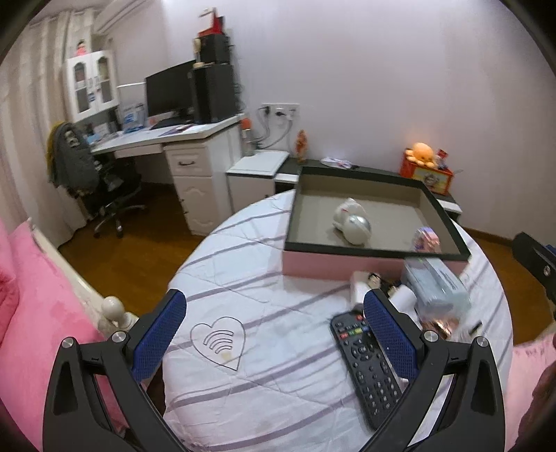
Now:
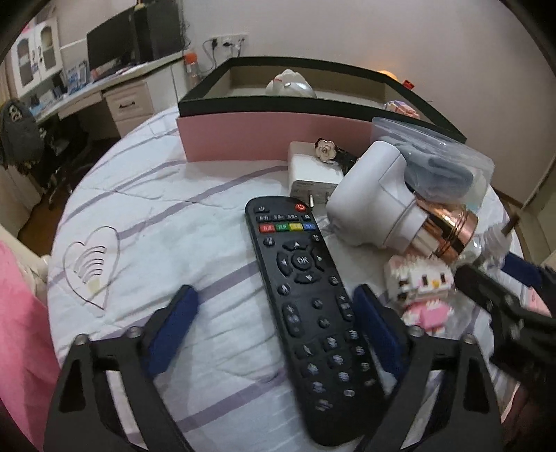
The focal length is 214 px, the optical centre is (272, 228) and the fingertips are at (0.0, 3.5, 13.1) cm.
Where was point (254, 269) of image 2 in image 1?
[332, 350]
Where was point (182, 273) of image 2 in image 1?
[291, 352]
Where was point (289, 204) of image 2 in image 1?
[353, 316]
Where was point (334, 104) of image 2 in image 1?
[382, 252]
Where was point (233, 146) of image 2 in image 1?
[316, 271]
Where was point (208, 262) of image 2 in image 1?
[306, 347]
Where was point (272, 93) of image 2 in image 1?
[339, 221]
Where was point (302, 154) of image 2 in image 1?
[360, 282]
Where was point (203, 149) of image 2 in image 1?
[296, 270]
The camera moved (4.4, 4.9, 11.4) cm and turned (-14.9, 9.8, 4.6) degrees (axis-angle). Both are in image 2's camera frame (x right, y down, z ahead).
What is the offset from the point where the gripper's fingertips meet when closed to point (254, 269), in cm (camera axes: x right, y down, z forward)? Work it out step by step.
Match in image 1: (332, 350)
Lens distortion: too large to triangulate
Estimated depth ≈ 12.0 cm
Right of the camera = (x − centre x) × depth / focal length = (254 − 272) × 12.0 / 214 = -1.0 cm
Down from the camera = (y − centre y) × depth / focal length = (269 − 228) × 12.0 / 214 = 2.3 cm
Offset = (right, down, depth) − fingertips = (-1.0, 2.3, 12.0) − (0.0, 3.5, 13.1) = (-1.0, -1.2, -1.1) cm
Between the fingers? maybe
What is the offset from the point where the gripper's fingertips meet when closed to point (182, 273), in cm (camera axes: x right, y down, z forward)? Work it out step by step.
Match in image 1: (291, 352)
Lens distortion: too large to triangulate
Estimated depth ≈ 11.6 cm
Right of the camera ≈ -5.3 cm
Down from the camera ≈ 2.6 cm
Offset = (right, down, depth) − fingertips = (-5.3, 2.6, 11.6) − (0.0, 3.5, 13.1) = (-5.3, -0.9, -1.5) cm
Between the fingers? no
